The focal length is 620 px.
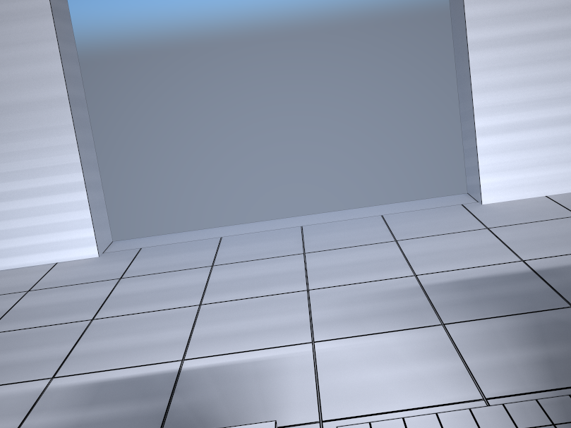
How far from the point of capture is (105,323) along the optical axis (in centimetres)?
349

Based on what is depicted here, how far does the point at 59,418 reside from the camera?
2.66m

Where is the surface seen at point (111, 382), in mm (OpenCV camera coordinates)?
(-767, 735, 2874)

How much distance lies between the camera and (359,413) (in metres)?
2.39

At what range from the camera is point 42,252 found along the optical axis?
4654 millimetres

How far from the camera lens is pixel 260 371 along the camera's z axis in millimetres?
2770

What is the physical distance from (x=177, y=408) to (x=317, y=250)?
5.71ft

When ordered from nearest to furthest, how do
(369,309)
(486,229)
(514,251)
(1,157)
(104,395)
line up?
1. (104,395)
2. (369,309)
3. (514,251)
4. (486,229)
5. (1,157)

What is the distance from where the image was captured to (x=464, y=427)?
221cm

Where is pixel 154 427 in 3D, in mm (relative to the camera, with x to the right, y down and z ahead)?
(-495, 804, 2495)

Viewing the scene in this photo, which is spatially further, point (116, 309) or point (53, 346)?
point (116, 309)

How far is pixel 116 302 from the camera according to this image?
3772 millimetres

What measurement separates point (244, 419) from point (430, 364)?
78cm

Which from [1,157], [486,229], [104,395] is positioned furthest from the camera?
[1,157]

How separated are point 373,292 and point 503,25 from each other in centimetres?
220

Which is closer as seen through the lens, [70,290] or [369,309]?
[369,309]

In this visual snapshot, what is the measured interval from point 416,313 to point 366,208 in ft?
6.25

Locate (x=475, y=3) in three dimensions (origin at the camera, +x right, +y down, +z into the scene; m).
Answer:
(1.33, -1.47, 4.17)

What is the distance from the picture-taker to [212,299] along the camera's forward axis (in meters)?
3.60

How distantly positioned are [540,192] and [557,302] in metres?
1.78

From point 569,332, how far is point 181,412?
1644 mm

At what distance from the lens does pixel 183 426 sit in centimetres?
248

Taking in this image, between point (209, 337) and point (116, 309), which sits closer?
point (209, 337)
